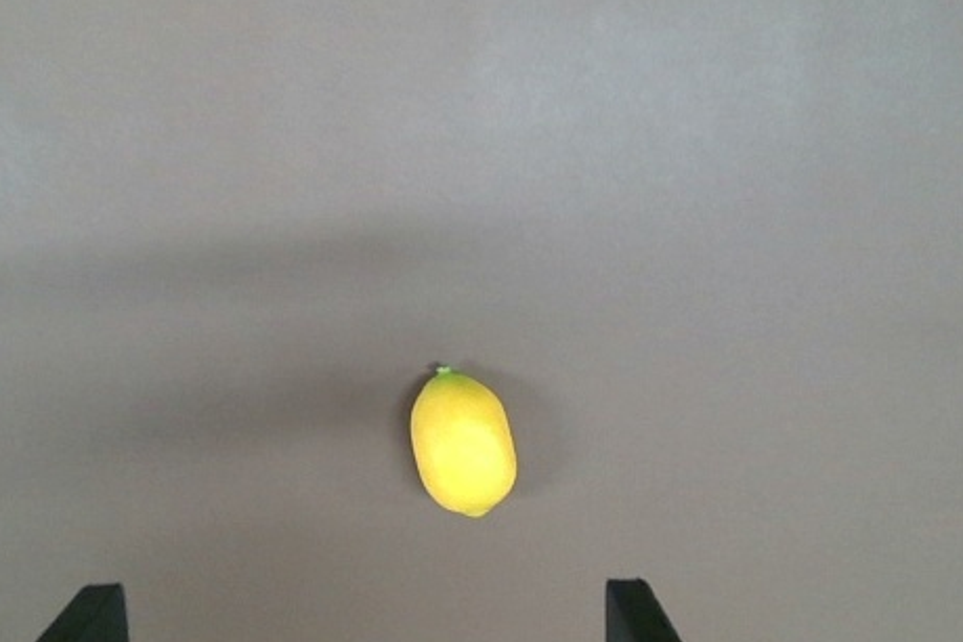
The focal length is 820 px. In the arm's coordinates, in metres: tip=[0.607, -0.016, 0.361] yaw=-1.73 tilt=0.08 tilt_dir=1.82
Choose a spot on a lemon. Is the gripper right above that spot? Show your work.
Lemon: at (462, 429)
Spot straight below the gripper: (442, 307)
Error right in the image: about 0.014 m
Error up in the image: about -0.061 m
Image right, in the arm's axes = (cos(yaw), sin(yaw)) = (cos(-1.73), sin(-1.73)) = (-0.159, -0.987)
Image up, in the arm's axes = (-sin(yaw), cos(yaw)) = (0.987, -0.159)
Move = error right * image right + error up * image up = 0.014 * (-0.159, -0.987) + (-0.061) * (0.987, -0.159) = (-0.062, -0.004) m
New position = tip + move = (0.607, -0.016) + (-0.062, -0.004) = (0.545, -0.020) m
Length of the move = sqrt((-0.062)^2 + (-0.004)^2) = 0.062 m
Lined up (within 0.02 m)? 0.062 >= 0.02, so no
